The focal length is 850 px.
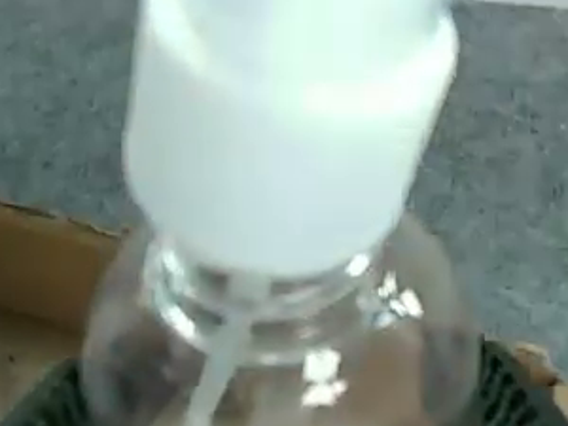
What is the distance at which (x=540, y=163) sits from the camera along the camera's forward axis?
0.248m

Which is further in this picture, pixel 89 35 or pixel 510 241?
pixel 89 35

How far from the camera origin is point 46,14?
0.986 ft

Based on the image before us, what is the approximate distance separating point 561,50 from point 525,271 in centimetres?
9.0

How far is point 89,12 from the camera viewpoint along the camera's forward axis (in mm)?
300

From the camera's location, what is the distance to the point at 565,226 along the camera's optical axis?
234 mm

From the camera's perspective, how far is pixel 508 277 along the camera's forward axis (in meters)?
0.225

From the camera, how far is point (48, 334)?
0.218m

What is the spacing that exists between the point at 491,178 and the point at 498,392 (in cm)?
15.1

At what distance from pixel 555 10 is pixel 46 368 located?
20.1 centimetres

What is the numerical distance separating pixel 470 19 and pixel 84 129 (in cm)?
13.4

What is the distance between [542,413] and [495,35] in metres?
0.208

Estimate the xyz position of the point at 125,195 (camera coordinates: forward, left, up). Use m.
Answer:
(0.249, 0.046, 0.005)

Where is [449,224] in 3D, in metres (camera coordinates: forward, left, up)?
(0.236, -0.046, -0.003)

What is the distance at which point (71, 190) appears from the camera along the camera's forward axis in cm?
25.1

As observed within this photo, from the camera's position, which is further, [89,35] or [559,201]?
[89,35]

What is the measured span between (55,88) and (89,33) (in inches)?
1.09

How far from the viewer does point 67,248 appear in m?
0.195

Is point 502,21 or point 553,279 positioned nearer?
point 553,279

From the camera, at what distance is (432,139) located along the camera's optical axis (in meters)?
0.256

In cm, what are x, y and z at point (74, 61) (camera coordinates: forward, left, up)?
(28.5, 6.9, 5.0)
